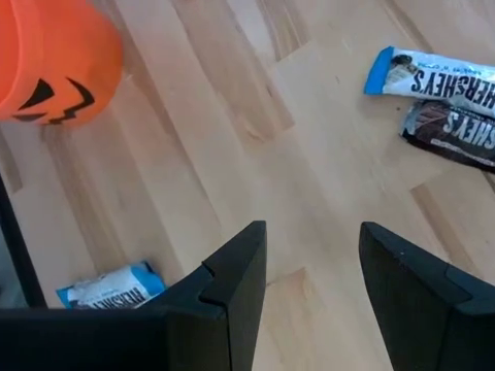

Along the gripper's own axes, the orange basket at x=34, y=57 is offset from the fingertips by 171 millimeters to the left, 57 millimeters up and 127 millimeters forward.
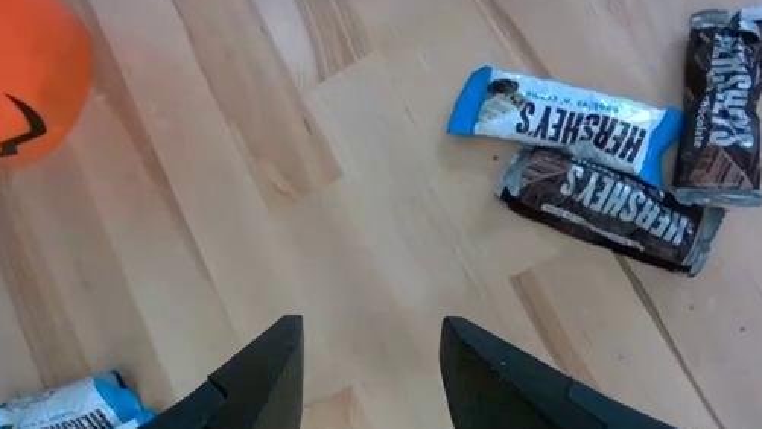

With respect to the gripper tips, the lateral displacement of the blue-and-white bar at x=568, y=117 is 86 millimeters to the right.
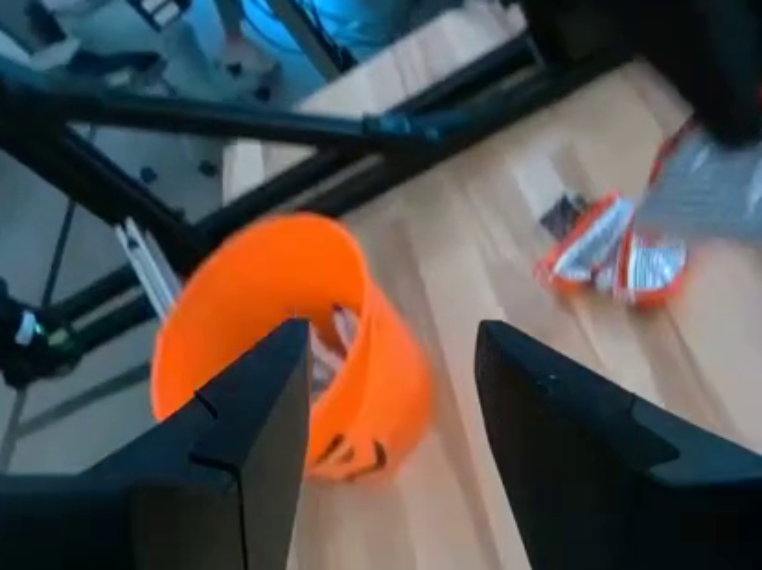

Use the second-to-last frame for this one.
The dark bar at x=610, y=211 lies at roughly 201 millimeters from the camera.
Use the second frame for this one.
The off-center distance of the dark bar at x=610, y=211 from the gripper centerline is 101 millimeters to the right.
